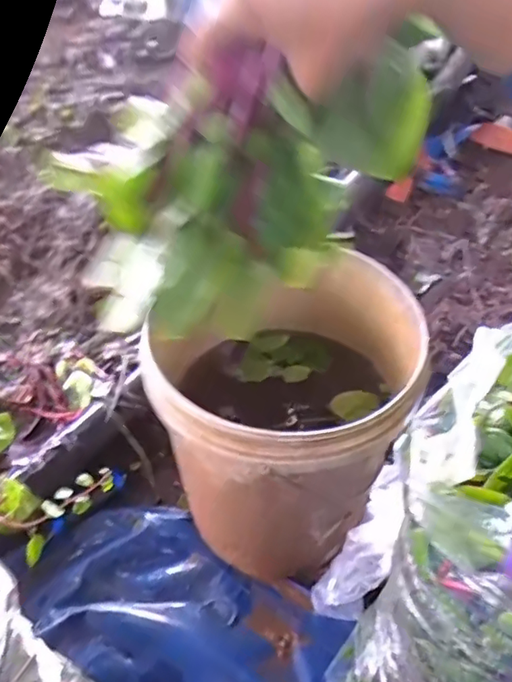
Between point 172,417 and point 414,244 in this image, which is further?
point 414,244

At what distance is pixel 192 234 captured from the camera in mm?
381

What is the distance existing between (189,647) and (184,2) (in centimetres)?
181.3

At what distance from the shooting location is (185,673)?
2.173 ft

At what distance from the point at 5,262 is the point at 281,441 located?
86.3cm

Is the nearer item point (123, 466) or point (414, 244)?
point (123, 466)

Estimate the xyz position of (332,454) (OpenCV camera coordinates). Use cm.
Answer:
(7.1, 10.6, 50.1)

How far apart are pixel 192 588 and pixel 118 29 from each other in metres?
1.785

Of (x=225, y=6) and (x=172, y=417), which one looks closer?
(x=225, y=6)

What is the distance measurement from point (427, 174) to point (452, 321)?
19.92 inches

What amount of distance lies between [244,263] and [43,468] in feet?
1.787

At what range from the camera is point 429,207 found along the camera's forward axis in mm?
1359

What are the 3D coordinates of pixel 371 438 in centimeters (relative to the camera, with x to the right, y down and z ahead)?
(10.8, 9.1, 50.4)

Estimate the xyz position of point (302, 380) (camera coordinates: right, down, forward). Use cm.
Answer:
(6.2, 5.2, 70.8)

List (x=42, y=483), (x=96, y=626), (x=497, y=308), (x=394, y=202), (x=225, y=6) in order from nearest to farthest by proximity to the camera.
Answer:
(x=225, y=6), (x=96, y=626), (x=42, y=483), (x=497, y=308), (x=394, y=202)

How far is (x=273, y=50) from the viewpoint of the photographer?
29.6 centimetres

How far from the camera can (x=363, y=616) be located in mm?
711

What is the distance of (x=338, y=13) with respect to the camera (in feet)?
0.882

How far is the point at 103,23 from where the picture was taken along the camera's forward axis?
1.818 m

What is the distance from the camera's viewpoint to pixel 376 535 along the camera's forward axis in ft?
2.439

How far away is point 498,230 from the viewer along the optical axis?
132.7 cm

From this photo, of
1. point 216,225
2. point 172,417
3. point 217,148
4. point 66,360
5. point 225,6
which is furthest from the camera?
point 66,360

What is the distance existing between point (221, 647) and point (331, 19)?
692 mm
